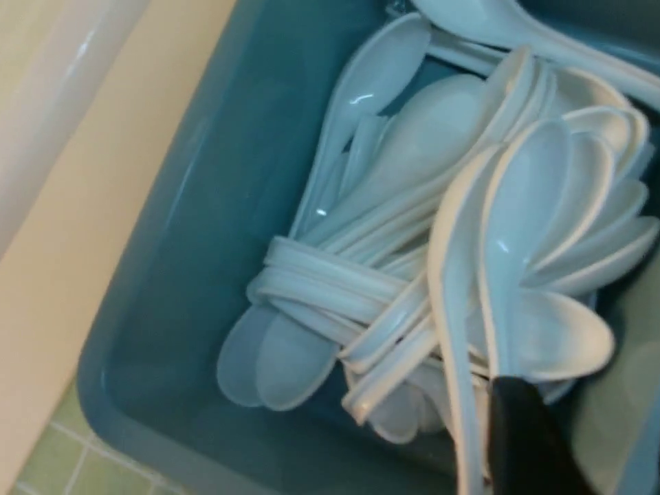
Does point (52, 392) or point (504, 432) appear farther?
point (52, 392)

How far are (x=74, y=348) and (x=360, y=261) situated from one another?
0.601 ft

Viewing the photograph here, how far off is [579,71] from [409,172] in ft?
0.317

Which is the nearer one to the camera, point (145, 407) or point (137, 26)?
point (145, 407)

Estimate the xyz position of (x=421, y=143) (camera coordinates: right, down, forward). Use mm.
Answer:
(44, -50, 297)

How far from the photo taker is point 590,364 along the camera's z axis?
9.78 inches

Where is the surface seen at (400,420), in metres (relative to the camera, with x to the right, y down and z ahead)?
(0.033, 0.081, 0.289)

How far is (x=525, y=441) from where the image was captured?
0.085 metres

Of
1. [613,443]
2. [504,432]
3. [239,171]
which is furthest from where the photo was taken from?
[239,171]

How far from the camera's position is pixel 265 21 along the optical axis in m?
0.280

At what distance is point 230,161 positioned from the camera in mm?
291

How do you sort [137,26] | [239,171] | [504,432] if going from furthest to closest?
[137,26]
[239,171]
[504,432]

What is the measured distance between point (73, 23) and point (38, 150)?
0.278 feet

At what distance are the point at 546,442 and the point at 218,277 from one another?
0.244 meters

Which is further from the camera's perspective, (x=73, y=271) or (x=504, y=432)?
(x=73, y=271)

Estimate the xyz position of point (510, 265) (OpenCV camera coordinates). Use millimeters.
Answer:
(78, 8, 265)

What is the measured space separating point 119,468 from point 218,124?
0.664ft

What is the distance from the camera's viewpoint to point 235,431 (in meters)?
0.285

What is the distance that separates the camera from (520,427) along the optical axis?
0.089 meters

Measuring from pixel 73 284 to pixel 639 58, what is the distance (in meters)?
0.339

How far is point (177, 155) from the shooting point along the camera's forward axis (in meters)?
0.273

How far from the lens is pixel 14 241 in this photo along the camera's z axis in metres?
0.393

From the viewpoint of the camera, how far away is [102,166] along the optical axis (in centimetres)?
38.6
